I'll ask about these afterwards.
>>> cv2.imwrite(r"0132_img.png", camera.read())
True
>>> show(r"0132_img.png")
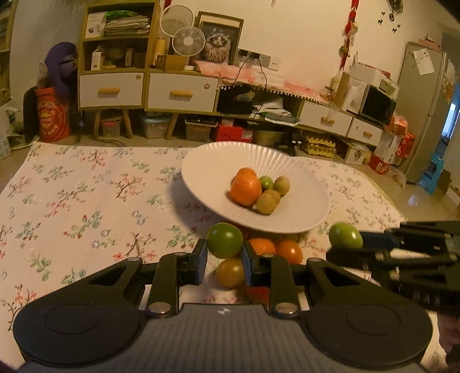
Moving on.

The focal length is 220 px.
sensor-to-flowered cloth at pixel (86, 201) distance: 0.238 metres
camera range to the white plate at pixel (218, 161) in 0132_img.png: 0.332 metres
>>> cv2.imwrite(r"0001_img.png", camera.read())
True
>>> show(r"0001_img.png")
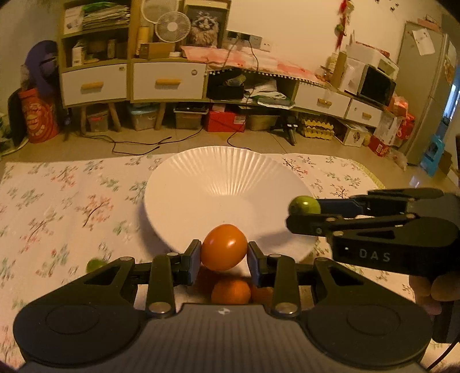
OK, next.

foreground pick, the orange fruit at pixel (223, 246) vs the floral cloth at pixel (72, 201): the orange fruit
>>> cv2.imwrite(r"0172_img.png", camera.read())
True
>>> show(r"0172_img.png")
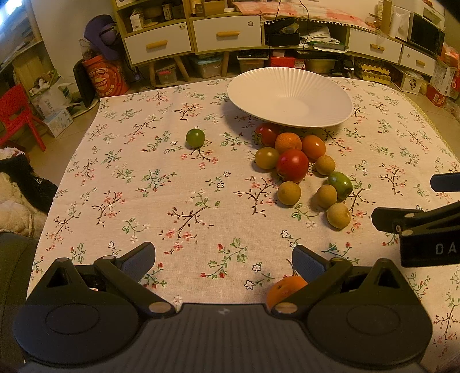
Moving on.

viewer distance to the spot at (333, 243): 0.200 metres
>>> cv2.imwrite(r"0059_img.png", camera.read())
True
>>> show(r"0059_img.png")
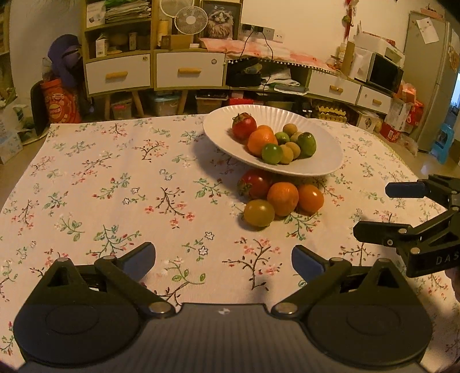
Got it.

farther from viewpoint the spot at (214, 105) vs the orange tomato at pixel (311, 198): the spot at (214, 105)
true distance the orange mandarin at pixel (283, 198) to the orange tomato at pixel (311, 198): 0.037 metres
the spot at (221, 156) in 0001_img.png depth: 0.315 metres
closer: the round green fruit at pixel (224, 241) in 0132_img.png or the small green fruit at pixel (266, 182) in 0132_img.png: the round green fruit
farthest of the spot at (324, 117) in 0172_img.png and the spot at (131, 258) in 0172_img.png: the spot at (324, 117) in 0172_img.png
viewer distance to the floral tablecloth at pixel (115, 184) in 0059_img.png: 0.241 metres
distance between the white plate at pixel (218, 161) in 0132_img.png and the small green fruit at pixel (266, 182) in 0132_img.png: 0.083 metres
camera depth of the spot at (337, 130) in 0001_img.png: 1.423 metres
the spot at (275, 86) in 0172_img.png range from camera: 0.359 metres
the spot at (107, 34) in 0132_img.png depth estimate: 0.705 metres
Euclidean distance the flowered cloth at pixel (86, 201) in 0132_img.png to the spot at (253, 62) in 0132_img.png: 1.348 metres
